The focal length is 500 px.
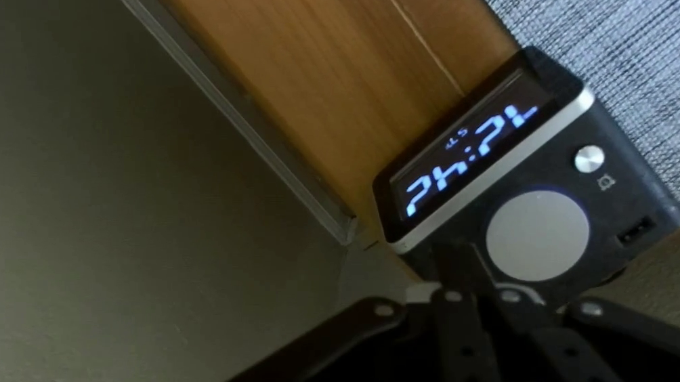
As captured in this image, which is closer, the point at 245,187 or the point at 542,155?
the point at 542,155

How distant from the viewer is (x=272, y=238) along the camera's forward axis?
692 millimetres

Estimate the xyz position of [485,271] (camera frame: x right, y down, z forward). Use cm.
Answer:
(4.2, 2.4, 14.2)

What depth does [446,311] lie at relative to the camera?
11.8 cm

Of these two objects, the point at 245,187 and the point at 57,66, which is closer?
the point at 57,66

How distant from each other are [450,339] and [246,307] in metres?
0.485

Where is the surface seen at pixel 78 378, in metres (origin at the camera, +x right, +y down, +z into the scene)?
(-0.186, 0.134, 0.359)

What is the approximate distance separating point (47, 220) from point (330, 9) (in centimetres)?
31.1

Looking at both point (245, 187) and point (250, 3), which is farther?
point (245, 187)

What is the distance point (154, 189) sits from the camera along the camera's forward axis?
21.47 inches

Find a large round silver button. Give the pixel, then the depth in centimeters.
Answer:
(538,236), 19.1 centimeters

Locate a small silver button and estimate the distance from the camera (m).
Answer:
(589, 160), 0.180 m

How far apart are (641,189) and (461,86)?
95 millimetres

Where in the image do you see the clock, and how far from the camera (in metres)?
(417, 170), 0.234 metres

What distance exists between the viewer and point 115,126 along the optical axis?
55.4cm

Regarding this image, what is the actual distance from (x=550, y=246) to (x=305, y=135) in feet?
0.433

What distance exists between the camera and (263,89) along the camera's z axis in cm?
25.4

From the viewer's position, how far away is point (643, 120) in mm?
236

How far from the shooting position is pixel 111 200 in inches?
19.07

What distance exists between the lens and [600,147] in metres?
0.179
